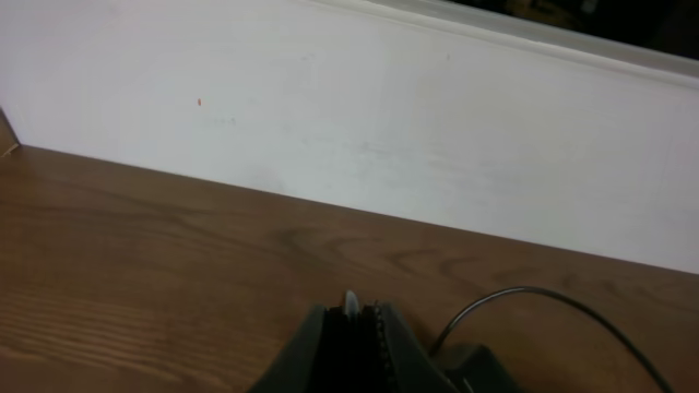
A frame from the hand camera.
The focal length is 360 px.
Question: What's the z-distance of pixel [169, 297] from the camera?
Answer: ~49.9 cm

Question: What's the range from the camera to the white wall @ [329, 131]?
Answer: ~59.1 cm

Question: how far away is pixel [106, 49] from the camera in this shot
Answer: ~52.9 cm

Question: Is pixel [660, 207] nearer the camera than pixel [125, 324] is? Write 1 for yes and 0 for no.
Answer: 0

